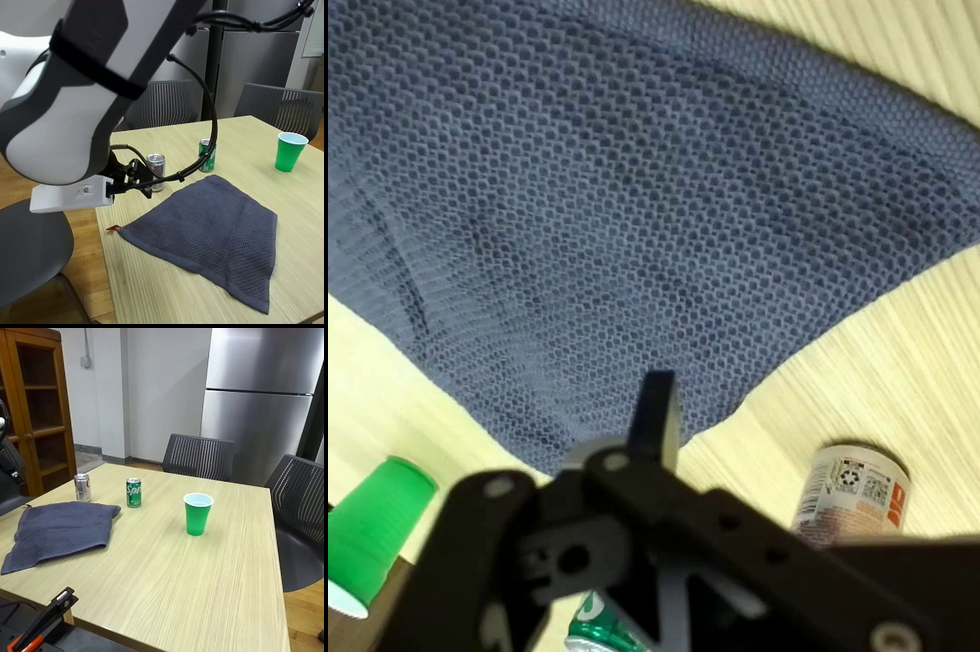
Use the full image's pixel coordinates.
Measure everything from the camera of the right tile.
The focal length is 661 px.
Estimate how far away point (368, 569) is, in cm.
55.8
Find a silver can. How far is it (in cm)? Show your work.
Pixel: (851, 490)
Edge pixels: (804, 487), (906, 506)
Size in pixels = √((906 − 804)² + (506 − 487)²) = 104 px
Real size ≈ 5.3 cm
Distance = focal length × real size / size in pixels = 661 × 5.3 / 104 = 33.7 cm
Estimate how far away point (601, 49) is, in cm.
23.2
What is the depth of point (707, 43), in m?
0.226
